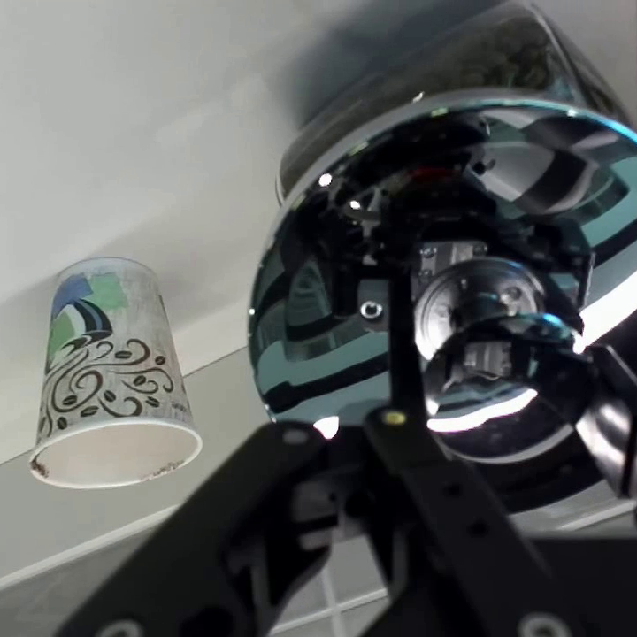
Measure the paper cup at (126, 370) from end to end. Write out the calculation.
Physical span ~ 13.1 cm
Edge pixels: (111, 486), (141, 265)
Apparent span = sqrt((141 - 111)**2 + (486 - 265)**2) = 223 px
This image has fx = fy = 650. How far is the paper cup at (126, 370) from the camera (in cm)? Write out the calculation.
Distance = focal length * physical span / apparent span = 650 * 13.1 / 223 = 38.2 cm
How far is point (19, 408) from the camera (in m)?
0.500
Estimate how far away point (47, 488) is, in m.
0.542
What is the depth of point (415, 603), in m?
0.083
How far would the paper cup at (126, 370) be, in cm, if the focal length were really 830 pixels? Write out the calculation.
Distance = focal length * physical span / apparent span = 830 * 13.1 / 223 = 48.8 cm
